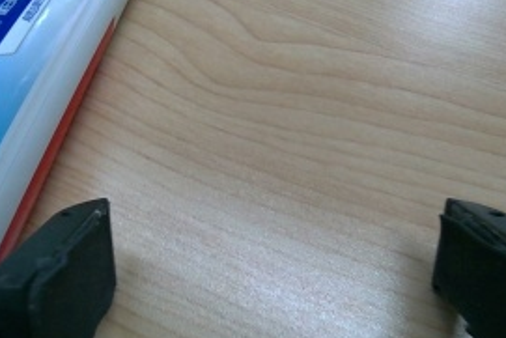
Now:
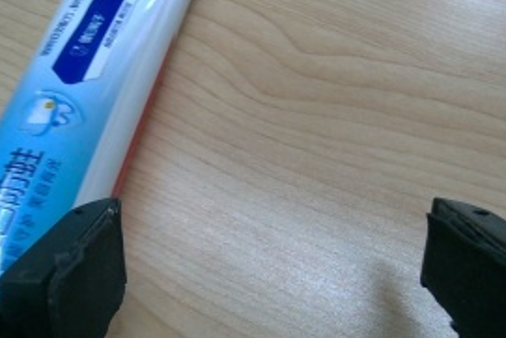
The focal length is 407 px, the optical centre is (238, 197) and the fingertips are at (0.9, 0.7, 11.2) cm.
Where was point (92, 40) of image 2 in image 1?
[8, 12]
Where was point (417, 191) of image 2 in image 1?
[385, 186]
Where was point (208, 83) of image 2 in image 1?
[152, 71]
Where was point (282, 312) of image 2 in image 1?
[233, 329]
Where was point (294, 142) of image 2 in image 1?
[247, 135]
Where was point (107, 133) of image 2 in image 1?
[21, 118]
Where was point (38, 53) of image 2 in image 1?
out of view
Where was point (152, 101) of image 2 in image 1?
[86, 89]
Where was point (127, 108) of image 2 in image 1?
[51, 93]
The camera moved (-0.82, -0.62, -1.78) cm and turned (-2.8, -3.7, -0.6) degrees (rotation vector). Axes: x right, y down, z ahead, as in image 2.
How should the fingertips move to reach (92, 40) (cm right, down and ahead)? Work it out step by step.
Same point in image 1: (8, 12)
Lens distortion: small
With the camera's turn undone = (8, 12) rotated by (2.8, 3.7, 0.6) degrees = (39, -8)
Shift in x = 39 - 92 = -53 px
Pixels from centre = 39 - 238 = -199 px
Depth = (focal length * move right - pixels from centre * move ahead) / shift = (407 * (-0.82) - (-199) * (-1.78)) / (-53) = (-333.74 - 354.22) / (-53) = -687.96 / (-53) = 13.0 cm
Right of the camera = (x - centre x) * depth / focal length = (92 - 238) * 13.0 / 407 = -4.7 cm
Down from the camera = (y - centre y) * depth / focal length = (40 - 197) * 13.0 / 407 = -5.0 cm
Offset = (right, down, depth) - fingertips = (-4.7, -5.0, 13.0) - (0.9, 0.7, 11.2) = (-5.6, -5.7, 1.8) cm
Would the fingertips close on that exact spot? no
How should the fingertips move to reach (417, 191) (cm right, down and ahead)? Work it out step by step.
Same point in image 1: (385, 186)
Lens distortion: small
With the camera's turn undone = (385, 186) rotated by (2.8, 3.7, 0.6) degrees = (416, 167)
Shift in y = 167 - 191 = -24 px
Pixels from centre = 167 - 197 = -30 px
Depth = (focal length * move down - pixels from centre * move ahead) / shift = (407 * (-0.62) - (-30) * (-1.78)) / (-24) = (-252.34 - 53.4) / (-24) = -305.74 / (-24) = 12.7 cm
Right of the camera = (x - centre x) * depth / focal length = (417 - 238) * 12.7 / 407 = 5.6 cm
Down from the camera = (y - centre y) * depth / focal length = (191 - 197) * 12.7 / 407 = -0.2 cm
Offset = (right, down, depth) - fingertips = (5.6, -0.2, 12.7) - (0.9, 0.7, 11.2) = (4.7, -0.9, 1.5) cm
Would the fingertips close on that exact spot? no
